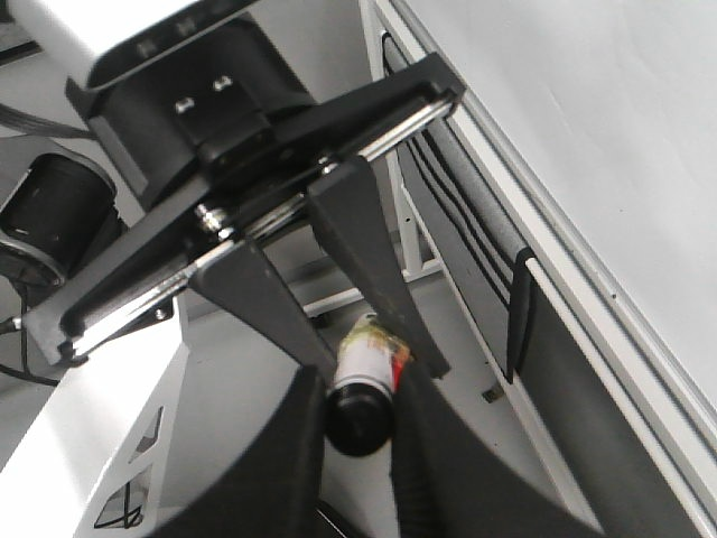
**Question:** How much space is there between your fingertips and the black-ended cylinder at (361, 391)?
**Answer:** 1.9 cm

